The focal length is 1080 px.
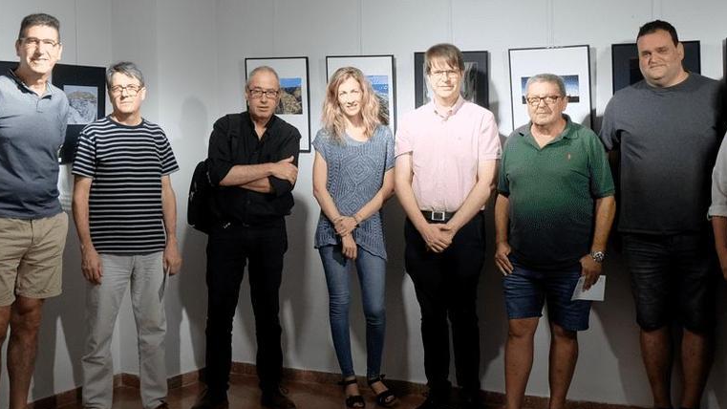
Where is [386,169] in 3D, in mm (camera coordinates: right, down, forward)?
(117, -177, 5486)

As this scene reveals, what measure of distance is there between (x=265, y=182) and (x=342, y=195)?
1.31ft

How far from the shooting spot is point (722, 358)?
5.08 m

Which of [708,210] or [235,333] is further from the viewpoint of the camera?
[235,333]

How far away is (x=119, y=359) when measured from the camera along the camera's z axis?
6190 mm

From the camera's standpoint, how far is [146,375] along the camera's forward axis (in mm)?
5294

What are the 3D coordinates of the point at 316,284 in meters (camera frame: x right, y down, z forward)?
(-0.27, 0.46, 6.18)

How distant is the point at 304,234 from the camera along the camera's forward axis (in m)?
6.18

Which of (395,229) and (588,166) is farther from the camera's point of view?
(395,229)

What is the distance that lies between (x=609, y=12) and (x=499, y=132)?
82 cm

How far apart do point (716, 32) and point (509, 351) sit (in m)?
1.79

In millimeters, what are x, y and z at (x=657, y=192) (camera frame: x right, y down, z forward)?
(1317, -54, 4782)

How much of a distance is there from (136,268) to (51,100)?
930 mm

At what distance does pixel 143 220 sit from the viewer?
519 cm

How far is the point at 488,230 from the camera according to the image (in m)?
5.63

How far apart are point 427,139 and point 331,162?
0.53m

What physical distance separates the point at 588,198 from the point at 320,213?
1.54 m

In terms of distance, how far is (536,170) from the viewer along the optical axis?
4.91 meters

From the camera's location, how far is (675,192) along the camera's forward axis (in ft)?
15.6

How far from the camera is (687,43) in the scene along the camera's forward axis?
5.07 metres
